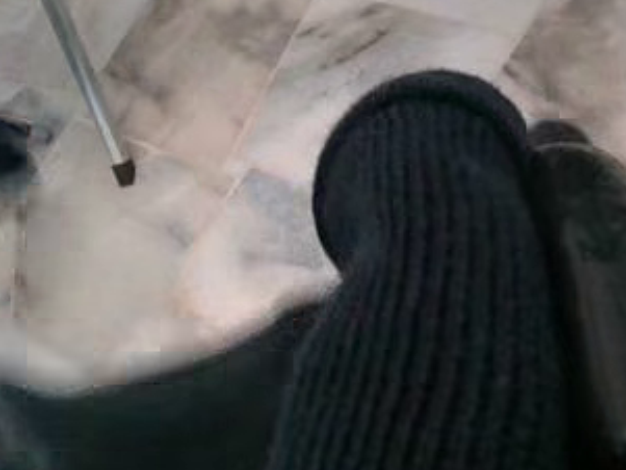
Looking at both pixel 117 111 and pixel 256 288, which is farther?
pixel 117 111

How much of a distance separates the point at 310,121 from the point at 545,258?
999 millimetres

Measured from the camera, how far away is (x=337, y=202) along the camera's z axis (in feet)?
0.253

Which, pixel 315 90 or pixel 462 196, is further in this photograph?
pixel 315 90

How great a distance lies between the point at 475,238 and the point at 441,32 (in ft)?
3.356

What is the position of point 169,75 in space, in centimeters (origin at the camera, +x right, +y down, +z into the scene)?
(-19.5, -22.2, 119.2)

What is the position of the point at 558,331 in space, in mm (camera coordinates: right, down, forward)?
(19, 8, 64)

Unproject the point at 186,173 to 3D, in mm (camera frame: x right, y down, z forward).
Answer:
(-158, -79, 1098)

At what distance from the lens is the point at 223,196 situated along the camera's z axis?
1055mm

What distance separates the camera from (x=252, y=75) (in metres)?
1.130

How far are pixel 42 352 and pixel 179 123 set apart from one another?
0.334 m

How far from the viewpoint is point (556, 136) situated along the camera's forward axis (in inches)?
3.34

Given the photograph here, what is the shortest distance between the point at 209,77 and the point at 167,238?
0.242 meters

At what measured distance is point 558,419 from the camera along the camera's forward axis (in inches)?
2.47

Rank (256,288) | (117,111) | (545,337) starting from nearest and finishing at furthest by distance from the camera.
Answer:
(545,337)
(256,288)
(117,111)

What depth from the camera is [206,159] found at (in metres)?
1.095

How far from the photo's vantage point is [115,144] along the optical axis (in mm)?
1110

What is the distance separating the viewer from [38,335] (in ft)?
3.540

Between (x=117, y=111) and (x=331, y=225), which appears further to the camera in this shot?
(x=117, y=111)

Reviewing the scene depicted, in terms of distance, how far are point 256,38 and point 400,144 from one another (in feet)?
3.684

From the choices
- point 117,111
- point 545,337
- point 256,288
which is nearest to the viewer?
point 545,337

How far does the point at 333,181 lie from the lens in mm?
79

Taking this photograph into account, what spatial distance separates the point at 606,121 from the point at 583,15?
0.161m
